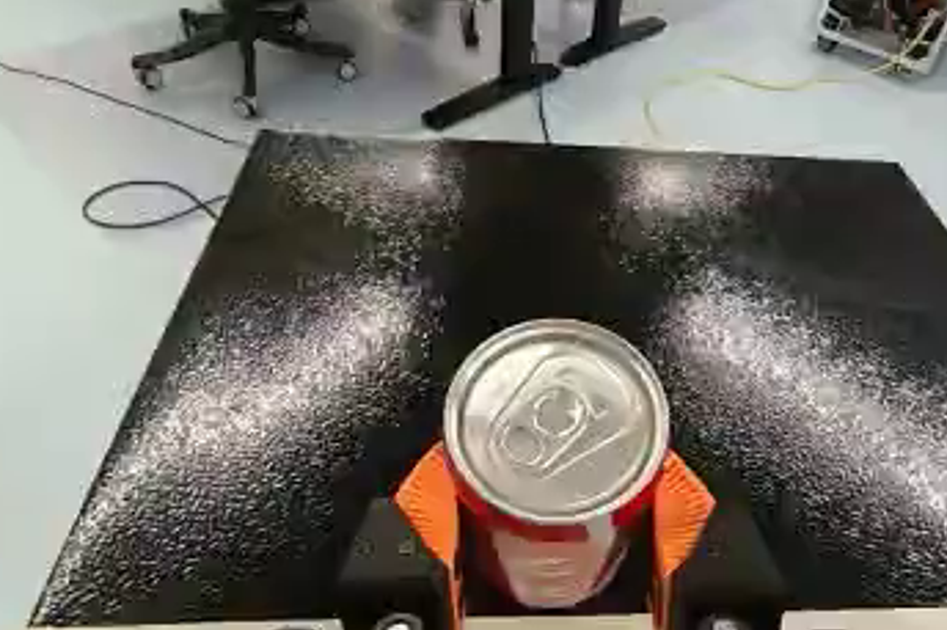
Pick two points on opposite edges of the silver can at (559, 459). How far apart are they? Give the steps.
Real span ~ 5.7 cm
Edges: (460, 493), (666, 424)
Span in pixels = sqrt((666 - 460)**2 + (493 - 424)**2) = 217 px
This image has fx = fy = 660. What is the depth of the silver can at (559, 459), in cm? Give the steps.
Depth = focal length * real span / span in pixels = 660 * 5.7 / 217 = 17.3 cm
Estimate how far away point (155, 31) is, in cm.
224.5
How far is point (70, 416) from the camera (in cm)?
119.1
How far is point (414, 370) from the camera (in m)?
0.325
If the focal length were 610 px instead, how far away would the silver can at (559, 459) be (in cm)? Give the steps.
Depth = focal length * real span / span in pixels = 610 * 5.7 / 217 = 16.0 cm
